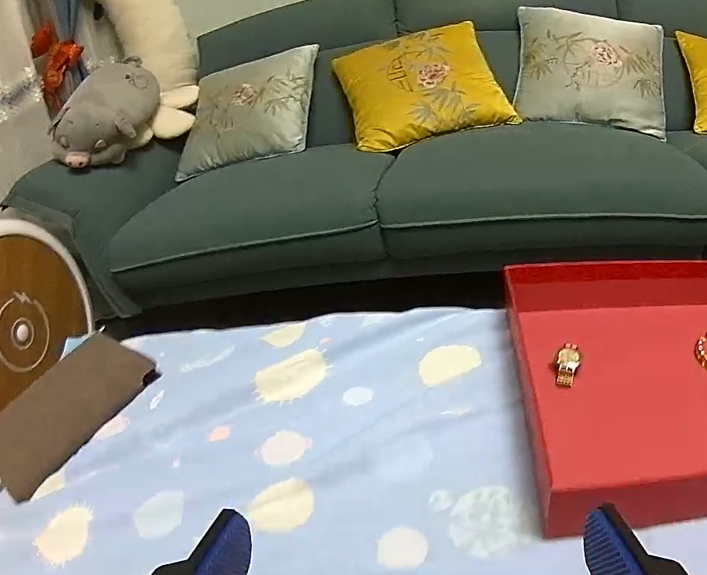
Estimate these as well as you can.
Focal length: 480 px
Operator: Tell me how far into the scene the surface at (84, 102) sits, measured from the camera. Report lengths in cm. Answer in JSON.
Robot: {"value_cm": 108.4}
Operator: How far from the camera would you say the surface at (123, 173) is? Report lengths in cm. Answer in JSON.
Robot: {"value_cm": 123.4}
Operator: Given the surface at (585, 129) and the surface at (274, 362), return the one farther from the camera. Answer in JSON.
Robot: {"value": "surface at (585, 129)"}
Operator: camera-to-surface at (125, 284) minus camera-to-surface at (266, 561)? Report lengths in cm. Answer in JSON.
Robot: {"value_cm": 90.6}
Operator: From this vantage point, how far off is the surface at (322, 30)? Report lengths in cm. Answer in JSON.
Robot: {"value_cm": 143.1}
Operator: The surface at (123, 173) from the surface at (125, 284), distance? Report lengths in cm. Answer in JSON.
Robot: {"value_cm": 32.9}
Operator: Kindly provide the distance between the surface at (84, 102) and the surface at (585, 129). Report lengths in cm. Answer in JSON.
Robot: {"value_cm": 127.5}
